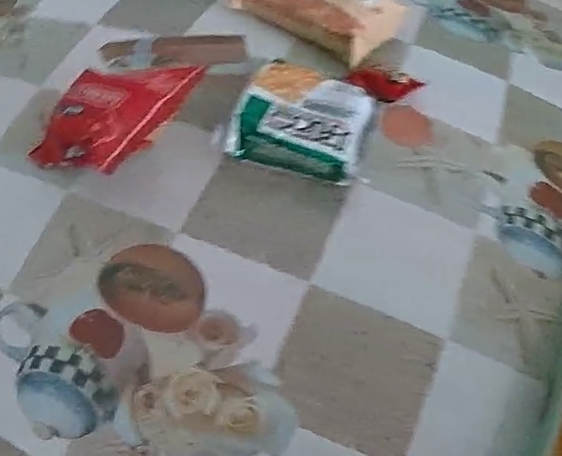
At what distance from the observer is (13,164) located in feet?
0.856

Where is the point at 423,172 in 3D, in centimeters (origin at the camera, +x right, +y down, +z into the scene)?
(7.4, -3.0, 26.2)

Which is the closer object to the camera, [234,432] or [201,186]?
[234,432]

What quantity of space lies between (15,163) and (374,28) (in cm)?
21.6

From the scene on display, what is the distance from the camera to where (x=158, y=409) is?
0.199 meters

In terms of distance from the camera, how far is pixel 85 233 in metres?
0.240

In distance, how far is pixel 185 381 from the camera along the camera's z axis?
0.205 m

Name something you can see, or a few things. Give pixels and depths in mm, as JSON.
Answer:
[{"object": "tan pack", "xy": [323, 4], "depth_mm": 281}, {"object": "green-white pack", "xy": [306, 125], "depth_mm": 241}, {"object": "red pack", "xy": [114, 117], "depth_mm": 220}]

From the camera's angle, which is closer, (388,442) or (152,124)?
(388,442)

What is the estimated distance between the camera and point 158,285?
0.227 m

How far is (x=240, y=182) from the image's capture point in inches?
10.04

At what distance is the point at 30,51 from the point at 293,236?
226 mm

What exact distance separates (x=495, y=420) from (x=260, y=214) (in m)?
0.144

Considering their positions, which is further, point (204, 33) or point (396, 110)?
point (204, 33)

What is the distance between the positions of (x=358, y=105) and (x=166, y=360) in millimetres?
151

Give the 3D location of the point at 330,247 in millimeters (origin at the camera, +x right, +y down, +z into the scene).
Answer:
(23, 9, 239)

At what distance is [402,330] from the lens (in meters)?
0.220

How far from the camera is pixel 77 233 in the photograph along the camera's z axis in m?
0.240
